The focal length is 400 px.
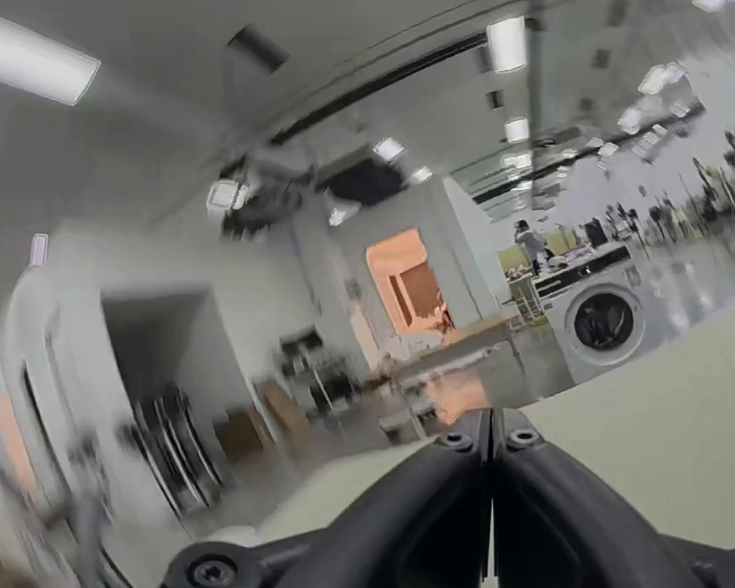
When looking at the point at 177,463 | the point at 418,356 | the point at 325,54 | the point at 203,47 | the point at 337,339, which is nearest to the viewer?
the point at 418,356

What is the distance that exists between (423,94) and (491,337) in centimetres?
747.5

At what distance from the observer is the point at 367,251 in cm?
785.0

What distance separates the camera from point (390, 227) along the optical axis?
764.5 centimetres

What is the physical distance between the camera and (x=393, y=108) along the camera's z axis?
826.5 cm

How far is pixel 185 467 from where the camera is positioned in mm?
3941

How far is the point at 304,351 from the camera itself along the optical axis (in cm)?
651.0

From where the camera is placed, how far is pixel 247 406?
5538 millimetres

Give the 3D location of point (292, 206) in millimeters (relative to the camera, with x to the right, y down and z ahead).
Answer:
(-1392, -1507, 7049)

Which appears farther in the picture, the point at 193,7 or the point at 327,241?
the point at 327,241

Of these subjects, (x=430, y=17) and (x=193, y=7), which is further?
(x=430, y=17)

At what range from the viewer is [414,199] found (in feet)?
24.259

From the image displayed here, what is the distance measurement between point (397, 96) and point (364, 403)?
619.3cm

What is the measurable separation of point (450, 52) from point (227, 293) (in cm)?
472.5

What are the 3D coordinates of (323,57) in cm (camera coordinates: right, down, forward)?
(-95.9, -387.9, 597.1)

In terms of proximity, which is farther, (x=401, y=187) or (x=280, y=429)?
(x=401, y=187)

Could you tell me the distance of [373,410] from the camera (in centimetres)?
505.0

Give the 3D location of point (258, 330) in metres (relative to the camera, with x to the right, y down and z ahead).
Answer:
(-1.757, 0.592, 6.338)

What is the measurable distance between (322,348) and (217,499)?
11.334 ft

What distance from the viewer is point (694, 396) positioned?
1.983ft

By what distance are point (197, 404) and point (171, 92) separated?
488.9 centimetres

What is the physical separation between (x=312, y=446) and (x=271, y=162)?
3588 mm

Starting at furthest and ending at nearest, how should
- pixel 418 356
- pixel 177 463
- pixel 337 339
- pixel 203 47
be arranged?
pixel 337 339 > pixel 203 47 > pixel 177 463 > pixel 418 356
